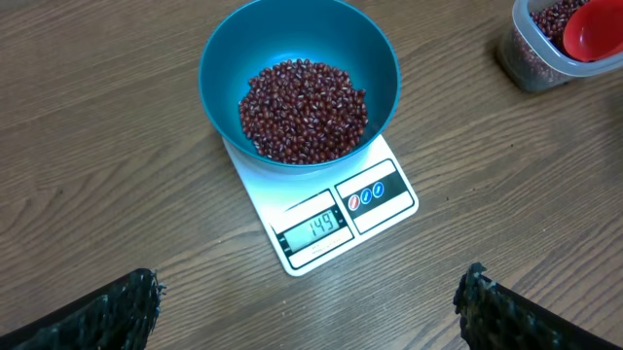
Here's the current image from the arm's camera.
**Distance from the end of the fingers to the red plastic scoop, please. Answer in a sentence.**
Measured from the fingertips, the red plastic scoop is 0.435 meters away.

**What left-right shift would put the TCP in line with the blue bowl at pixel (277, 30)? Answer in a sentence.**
The left/right gap between the gripper fingers and the blue bowl measures 0.035 meters to the left.

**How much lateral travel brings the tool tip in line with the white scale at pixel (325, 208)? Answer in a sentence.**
For the fingers to line up with the white scale, the hand should shift 0.013 meters to the right.

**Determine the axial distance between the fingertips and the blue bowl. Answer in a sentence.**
The along-axis distance from the fingertips to the blue bowl works out to 0.276 meters.

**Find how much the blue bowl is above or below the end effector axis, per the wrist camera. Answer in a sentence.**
The gripper's vertical error to the blue bowl, expressed in its own frame, is 0.064 meters up.

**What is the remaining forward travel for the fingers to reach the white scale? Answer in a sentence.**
The axial distance from the jaws to the white scale is 0.201 meters.

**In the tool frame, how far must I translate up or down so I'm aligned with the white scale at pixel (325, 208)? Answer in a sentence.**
The TCP, moving up or down in the gripper's frame to center on the white scale at pixel (325, 208), needs to go 0.098 meters down.

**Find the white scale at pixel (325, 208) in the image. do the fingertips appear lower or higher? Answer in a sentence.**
In the image, the fingertips appear lower than the white scale at pixel (325, 208).

